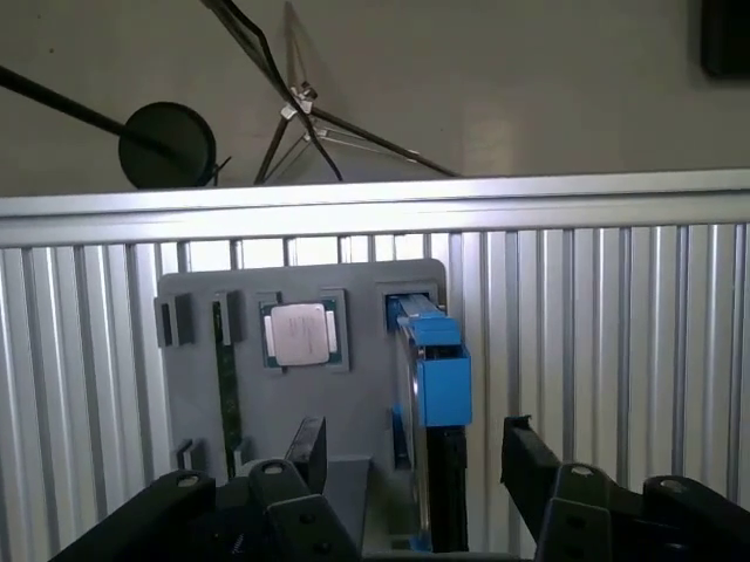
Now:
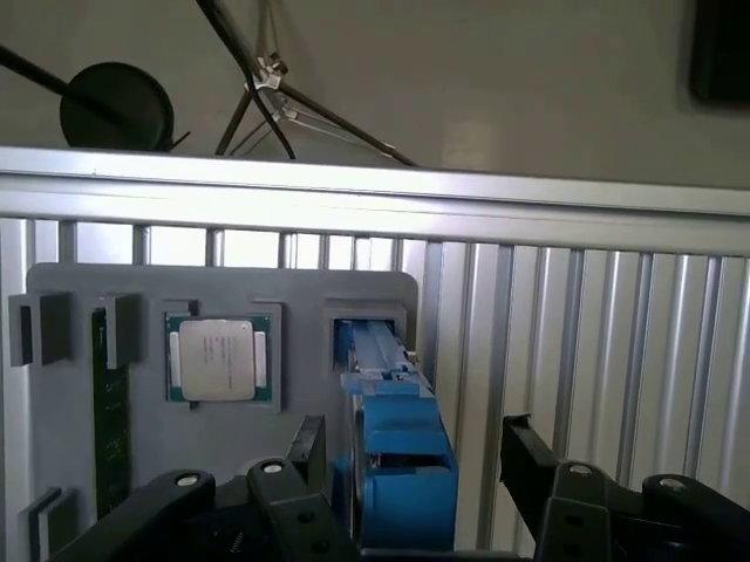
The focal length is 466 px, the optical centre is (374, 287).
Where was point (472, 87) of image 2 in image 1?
[487, 88]
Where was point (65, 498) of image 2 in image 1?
[196, 445]
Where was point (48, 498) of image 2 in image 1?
[185, 445]
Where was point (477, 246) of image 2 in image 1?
[489, 234]
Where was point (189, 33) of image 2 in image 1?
[223, 67]
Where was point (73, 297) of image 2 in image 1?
[192, 296]
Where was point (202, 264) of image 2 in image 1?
[281, 265]
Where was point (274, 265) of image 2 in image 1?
[335, 261]
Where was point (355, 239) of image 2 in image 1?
[394, 237]
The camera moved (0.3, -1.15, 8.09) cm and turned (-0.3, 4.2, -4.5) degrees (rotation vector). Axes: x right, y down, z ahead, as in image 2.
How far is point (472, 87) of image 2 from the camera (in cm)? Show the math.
Same point in image 1: (487, 88)
Lens distortion: small
With the camera's turn undone = (487, 88) rotated by (0.3, -4.2, 4.5) degrees = (467, 96)
Parallax in y = 96 - 87 = 9 px, too small to triangulate
Depth ~ 106.0 cm
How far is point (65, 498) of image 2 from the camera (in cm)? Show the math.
Same point in image 1: (196, 445)
Lens distortion: small
With the camera's turn undone = (196, 445) rotated by (0.3, -4.2, 4.5) degrees = (144, 431)
Parallax in x = 144 - 65 = 79 px
Pixels from centre = 144 - 374 = -230 px
Depth = (focal length * move right - pixels from centre * move ahead) / parallax = (466 * 0.3 - (-230) * 8.09) / 79 = (139.8 - (-1860.7)) / 79 = 2000.5 / 79 = 25.3 cm
